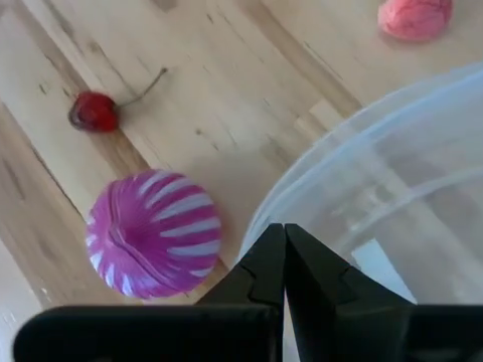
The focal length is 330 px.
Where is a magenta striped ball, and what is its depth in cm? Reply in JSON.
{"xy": [153, 234], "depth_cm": 12.0}
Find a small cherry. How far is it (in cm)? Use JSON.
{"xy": [94, 112], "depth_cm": 15.8}
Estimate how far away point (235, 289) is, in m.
0.063
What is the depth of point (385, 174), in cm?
14.9
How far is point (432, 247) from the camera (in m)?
0.144
